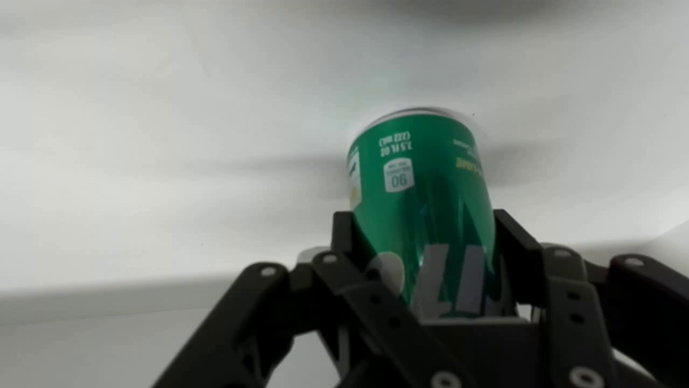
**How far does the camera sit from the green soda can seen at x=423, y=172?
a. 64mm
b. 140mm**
b

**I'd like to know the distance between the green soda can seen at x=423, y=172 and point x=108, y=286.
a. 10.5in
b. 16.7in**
a

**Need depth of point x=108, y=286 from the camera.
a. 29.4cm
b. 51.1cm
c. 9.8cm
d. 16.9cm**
a

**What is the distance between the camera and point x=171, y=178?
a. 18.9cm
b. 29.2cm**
a

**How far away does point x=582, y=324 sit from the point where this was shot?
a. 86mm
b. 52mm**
a

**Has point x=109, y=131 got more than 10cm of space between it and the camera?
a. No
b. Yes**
b

